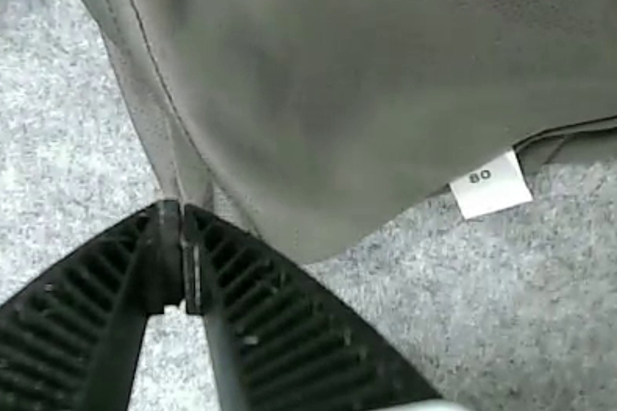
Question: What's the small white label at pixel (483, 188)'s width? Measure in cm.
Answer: 1.7 centimetres

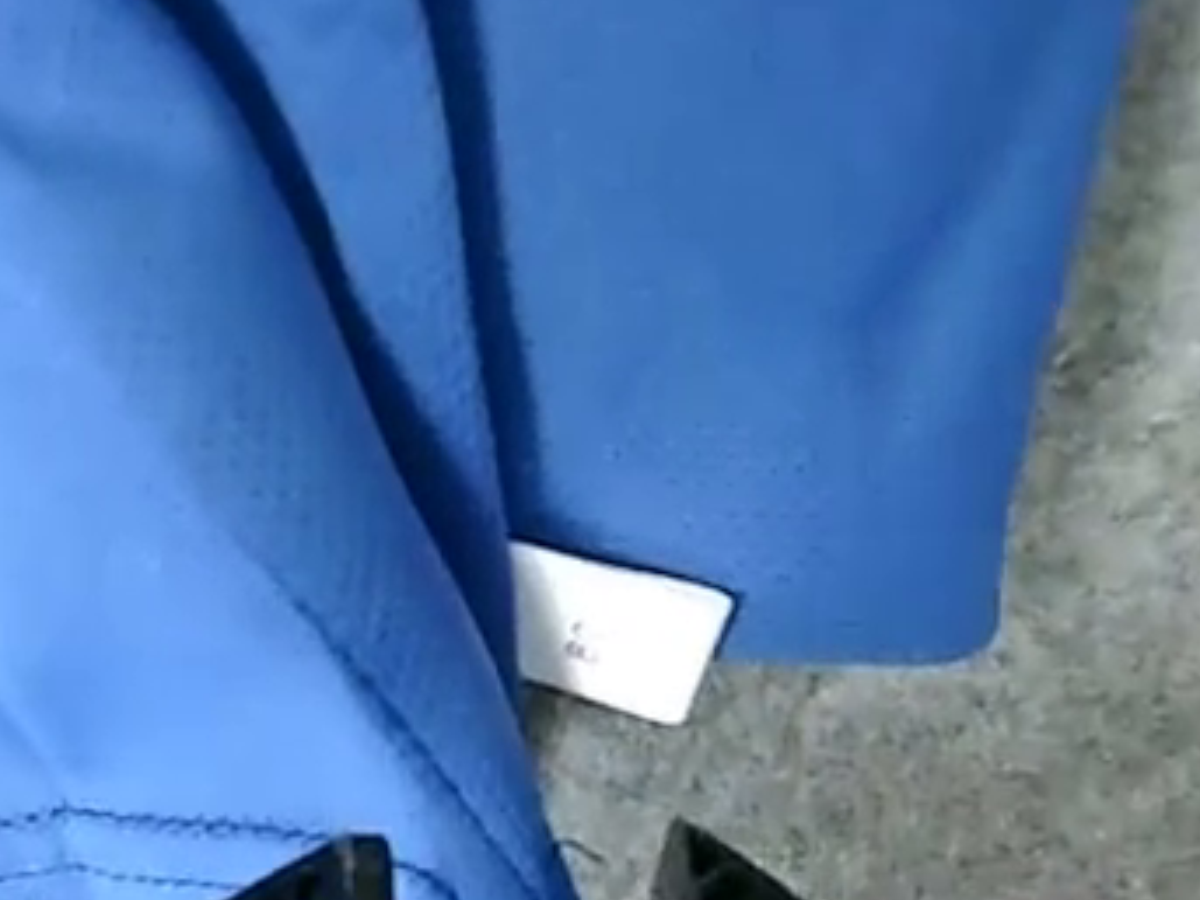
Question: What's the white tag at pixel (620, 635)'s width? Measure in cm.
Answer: 1.7 centimetres

